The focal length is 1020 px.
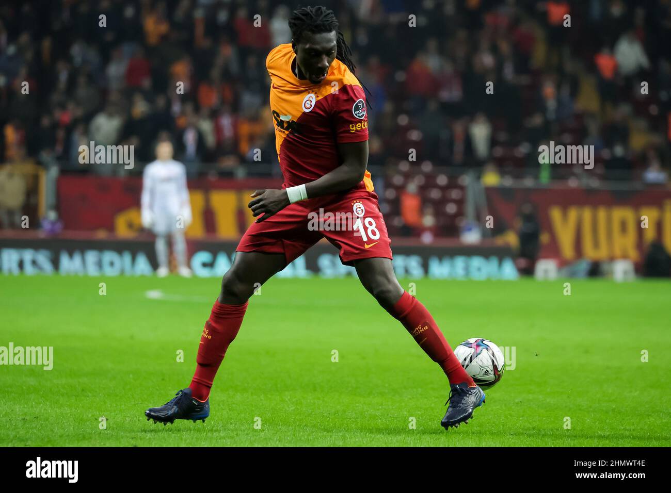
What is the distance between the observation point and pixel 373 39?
84.6ft

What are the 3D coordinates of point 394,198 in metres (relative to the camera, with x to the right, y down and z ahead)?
(1.24, -1.00, 21.48)

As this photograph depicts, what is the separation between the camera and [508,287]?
17938 mm

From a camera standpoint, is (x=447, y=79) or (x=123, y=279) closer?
(x=123, y=279)

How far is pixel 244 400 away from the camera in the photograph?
288 inches

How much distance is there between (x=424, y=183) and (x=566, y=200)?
2950mm

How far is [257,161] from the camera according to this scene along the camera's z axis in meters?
21.7

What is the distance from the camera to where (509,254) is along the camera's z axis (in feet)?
67.4

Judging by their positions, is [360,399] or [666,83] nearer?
[360,399]

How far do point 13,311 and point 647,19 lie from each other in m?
20.3

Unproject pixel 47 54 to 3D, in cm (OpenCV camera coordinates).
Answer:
(-701, -467, 2497)

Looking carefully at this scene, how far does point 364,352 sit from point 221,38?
1707 cm

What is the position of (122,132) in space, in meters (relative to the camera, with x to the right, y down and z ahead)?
(-4.72, -2.54, 22.73)

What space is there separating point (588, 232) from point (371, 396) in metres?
14.2

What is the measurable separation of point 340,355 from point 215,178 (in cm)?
1166

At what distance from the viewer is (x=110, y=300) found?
1424 centimetres

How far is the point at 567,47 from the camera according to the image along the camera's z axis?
2745cm

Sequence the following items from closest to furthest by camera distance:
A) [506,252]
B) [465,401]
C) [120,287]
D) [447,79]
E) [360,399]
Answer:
[465,401] < [360,399] < [120,287] < [506,252] < [447,79]

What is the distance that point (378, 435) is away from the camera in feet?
19.9

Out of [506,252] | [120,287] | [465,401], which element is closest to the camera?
[465,401]

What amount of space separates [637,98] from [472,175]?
747cm

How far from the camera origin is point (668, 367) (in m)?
9.37
